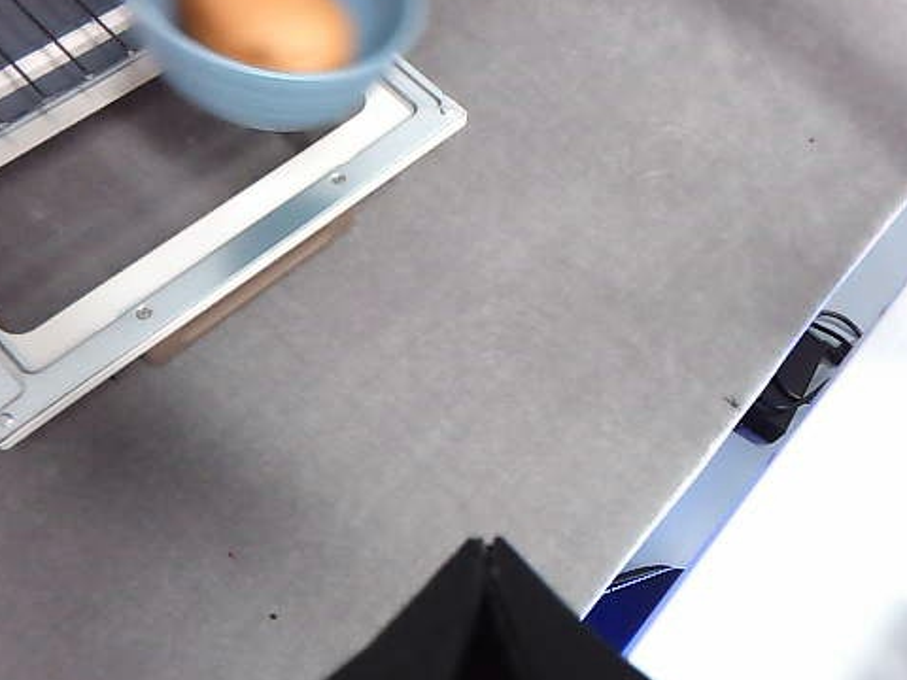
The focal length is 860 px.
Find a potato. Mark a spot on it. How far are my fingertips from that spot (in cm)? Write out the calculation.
Where the fingertips would meet: pixel (491, 600), depth: about 12.3 cm
Potato: pixel (263, 2), depth: about 34.7 cm
Forward = object depth - fingertip depth = 34.7 - 12.3 = 22.4 cm
Right of the fingertips: about -9.0 cm
Down from the fingertips: about -18.7 cm
Distance = sqrt(forward^2 + right^2 + down^2) = sqrt(22.4^2 + (-9.0)^2 + (-18.7)^2) = 30.5 cm
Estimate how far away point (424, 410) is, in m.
0.46
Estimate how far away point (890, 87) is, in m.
0.60
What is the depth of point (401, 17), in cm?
37.3
